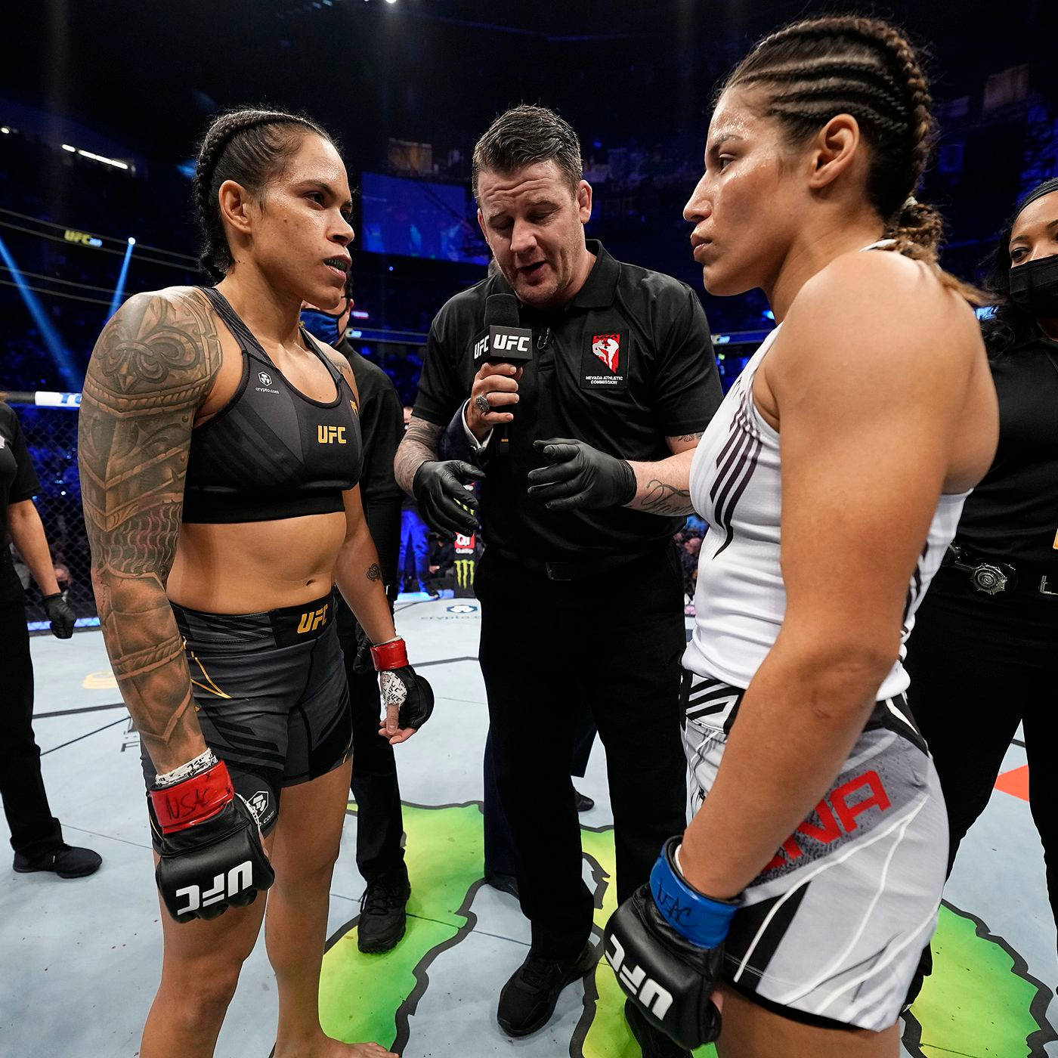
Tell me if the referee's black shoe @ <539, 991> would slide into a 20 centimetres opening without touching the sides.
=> yes
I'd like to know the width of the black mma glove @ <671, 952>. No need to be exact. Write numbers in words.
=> nine centimetres
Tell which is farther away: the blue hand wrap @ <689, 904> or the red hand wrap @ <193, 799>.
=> the red hand wrap
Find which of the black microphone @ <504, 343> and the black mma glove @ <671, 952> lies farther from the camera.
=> the black microphone
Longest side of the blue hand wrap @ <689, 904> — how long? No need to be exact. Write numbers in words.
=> eight centimetres
